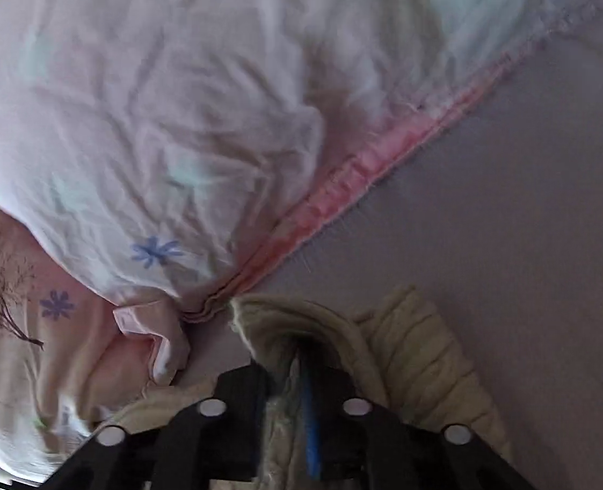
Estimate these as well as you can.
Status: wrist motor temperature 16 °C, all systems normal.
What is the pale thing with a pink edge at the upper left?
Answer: It is a wrinkled piece of fabric with a small blue flower on it, perhaps bedding.
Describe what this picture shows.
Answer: A black gripper is at a bunched beige ribbed cloth on a plain greyish surface, next to pale, flower-patterned fabric with a pink edge.
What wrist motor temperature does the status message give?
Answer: 16 °C
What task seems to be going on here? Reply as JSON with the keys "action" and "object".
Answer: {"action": "gripping or moving", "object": "beige ribbed cloth"}
How far back from the lens is the spot near column 424, row 364 in inches? Number only.
Answer: 3.6
Please tell me the depth of pixel column 314, row 135 as seen from the camera. Measure in inches. Number only.
Answer: 6.5
How far off is pixel column 439, row 52 from whoever took this picture in inches? Number only.
Answer: 5.7
